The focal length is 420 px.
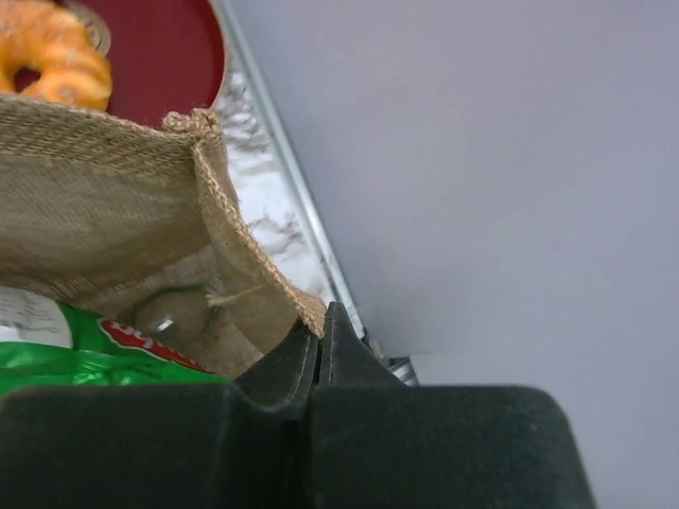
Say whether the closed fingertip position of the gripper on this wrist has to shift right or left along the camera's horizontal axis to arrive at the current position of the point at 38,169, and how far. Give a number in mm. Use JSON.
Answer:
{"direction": "left", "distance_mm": 91}

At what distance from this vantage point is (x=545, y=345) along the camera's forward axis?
371 millimetres

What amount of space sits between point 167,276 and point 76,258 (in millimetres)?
44

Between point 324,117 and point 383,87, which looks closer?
point 383,87

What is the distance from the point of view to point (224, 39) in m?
0.464

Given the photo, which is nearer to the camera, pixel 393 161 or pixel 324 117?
pixel 393 161

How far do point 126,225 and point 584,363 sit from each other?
1.192 ft

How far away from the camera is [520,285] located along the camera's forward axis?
0.364 metres

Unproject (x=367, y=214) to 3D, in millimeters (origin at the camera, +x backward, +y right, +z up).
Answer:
(-467, 28, 47)

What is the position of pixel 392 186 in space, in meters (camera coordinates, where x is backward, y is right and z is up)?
(-0.428, 0.051, 0.073)

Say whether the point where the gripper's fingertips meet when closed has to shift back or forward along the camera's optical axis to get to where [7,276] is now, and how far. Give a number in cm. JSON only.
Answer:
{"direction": "forward", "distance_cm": 3.5}

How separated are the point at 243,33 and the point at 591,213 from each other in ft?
1.533

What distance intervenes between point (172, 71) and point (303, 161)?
0.178 metres

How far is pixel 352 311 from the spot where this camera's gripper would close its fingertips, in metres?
0.384

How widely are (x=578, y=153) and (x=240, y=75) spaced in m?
0.384

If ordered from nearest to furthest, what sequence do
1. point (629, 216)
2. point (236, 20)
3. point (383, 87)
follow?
point (629, 216) < point (383, 87) < point (236, 20)

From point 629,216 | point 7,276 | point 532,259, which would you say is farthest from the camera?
point 532,259

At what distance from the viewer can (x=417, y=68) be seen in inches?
14.18

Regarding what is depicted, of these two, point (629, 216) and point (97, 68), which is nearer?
point (629, 216)

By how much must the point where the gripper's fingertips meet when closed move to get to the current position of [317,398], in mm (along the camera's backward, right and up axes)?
(116, 4, 8)

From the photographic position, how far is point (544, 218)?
32.9 centimetres

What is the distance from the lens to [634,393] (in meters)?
0.334

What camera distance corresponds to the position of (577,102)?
0.941ft

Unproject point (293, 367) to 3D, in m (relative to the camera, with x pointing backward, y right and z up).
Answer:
(-0.088, -0.010, -0.023)

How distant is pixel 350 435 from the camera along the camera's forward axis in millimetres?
31

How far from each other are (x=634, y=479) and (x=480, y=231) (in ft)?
0.833

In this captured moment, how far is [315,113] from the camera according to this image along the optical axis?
48.7cm
